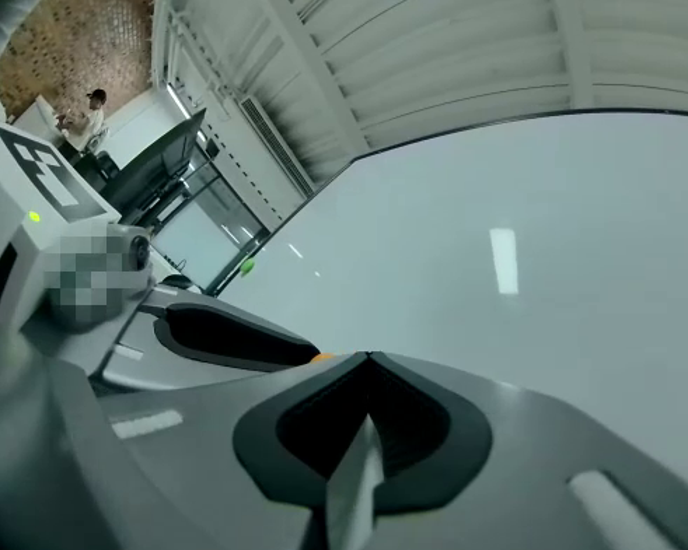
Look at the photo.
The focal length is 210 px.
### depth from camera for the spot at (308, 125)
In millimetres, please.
1950 mm, roughly.

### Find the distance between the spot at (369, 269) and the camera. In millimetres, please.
The depth is 184 mm.

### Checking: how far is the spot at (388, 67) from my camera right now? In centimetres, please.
It's roughly 106 cm from the lens.

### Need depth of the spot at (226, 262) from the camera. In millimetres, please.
Around 4299 mm.

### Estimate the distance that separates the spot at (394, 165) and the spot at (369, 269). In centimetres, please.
approx 24 cm

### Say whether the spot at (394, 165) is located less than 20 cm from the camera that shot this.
no

